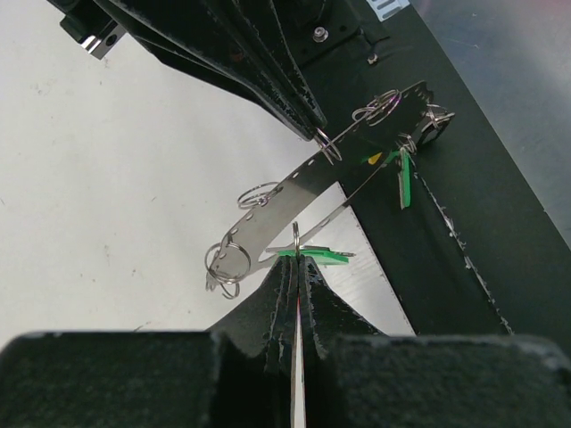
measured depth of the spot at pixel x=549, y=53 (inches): 11.8
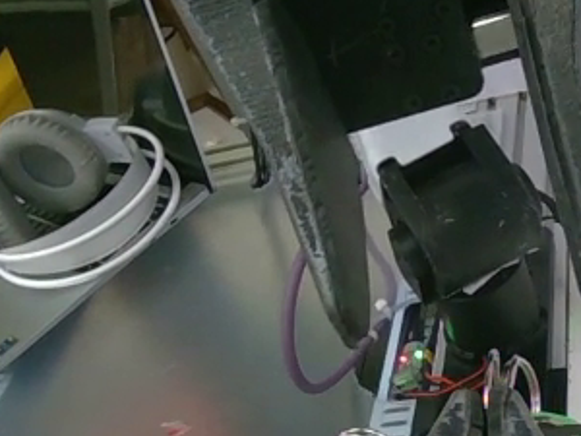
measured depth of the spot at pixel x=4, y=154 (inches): 33.7
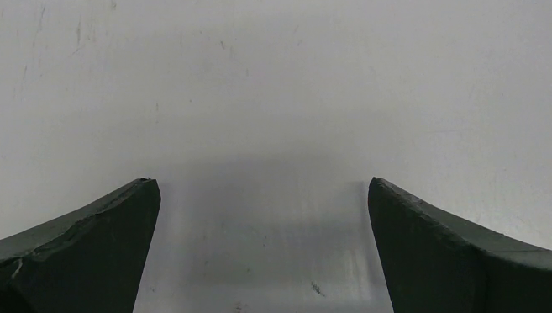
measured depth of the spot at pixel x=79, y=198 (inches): 7.6
